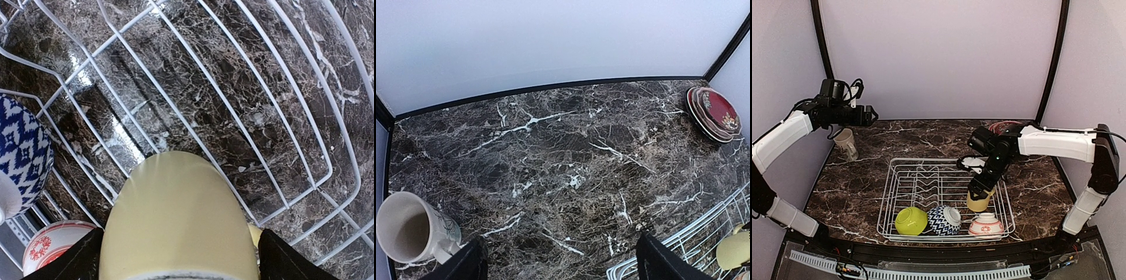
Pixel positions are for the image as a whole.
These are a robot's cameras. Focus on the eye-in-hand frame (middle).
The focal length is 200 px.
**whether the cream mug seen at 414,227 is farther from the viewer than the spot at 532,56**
No

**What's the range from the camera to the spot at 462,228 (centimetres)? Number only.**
30.9

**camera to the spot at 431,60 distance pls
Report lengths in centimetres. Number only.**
34.3

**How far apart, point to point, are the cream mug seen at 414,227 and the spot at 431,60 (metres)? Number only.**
0.327

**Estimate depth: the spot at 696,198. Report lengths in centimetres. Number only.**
39.5

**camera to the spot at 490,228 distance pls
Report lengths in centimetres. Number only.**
31.8

